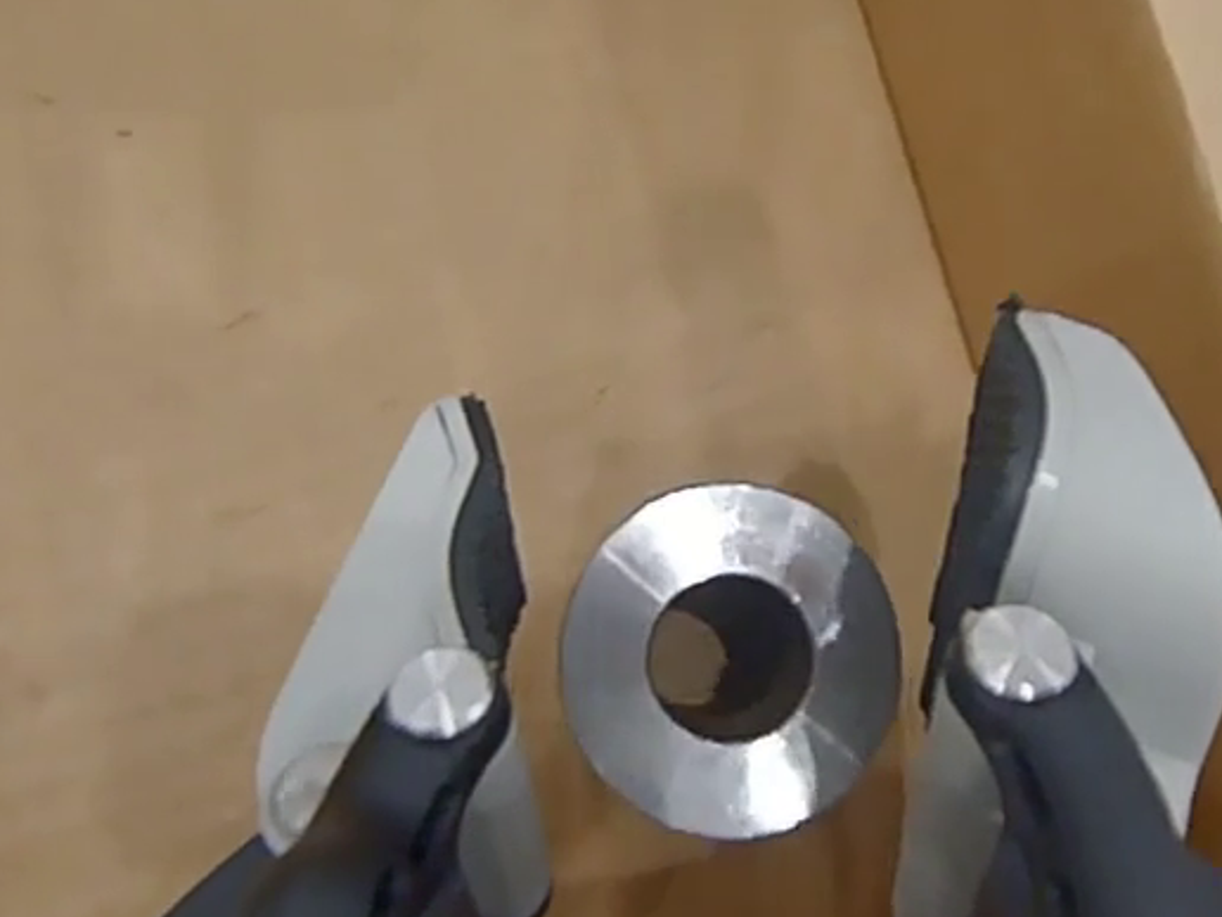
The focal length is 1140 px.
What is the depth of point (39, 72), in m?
0.173
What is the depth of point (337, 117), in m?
0.178
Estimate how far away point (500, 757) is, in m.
0.089
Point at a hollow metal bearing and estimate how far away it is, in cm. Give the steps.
Location: (725, 776)
Opposite edges: (730, 484), (730, 839)
Apparent size = 839 − 484 = 355 px
Actual size ≈ 3.8 cm
Distance = focal length × actual size ÷ apparent size = 1140 × 3.8 ÷ 355 = 12.2 cm
